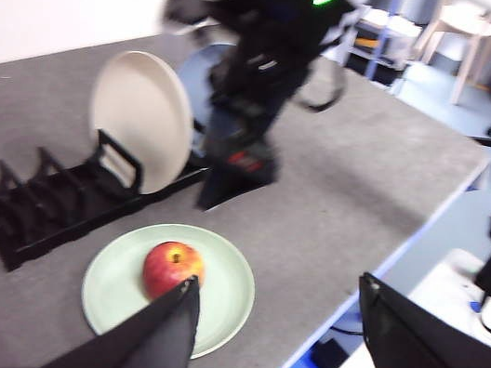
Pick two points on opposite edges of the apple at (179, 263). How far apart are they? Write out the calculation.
Actual size: about 7.2 cm
Opposite edges: (141, 276), (201, 256)
Apparent size = sqrt((201 - 141)^2 + (276 - 256)^2) = 63 px
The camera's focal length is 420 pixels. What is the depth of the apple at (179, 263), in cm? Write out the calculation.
Distance = focal length * actual size / apparent size = 420 * 7.2 / 63 = 48.0 cm
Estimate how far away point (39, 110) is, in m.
0.743
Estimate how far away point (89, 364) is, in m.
0.080
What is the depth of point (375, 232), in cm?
70.3
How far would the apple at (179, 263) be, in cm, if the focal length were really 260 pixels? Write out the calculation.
Distance = focal length * actual size / apparent size = 260 * 7.2 / 63 = 29.7 cm
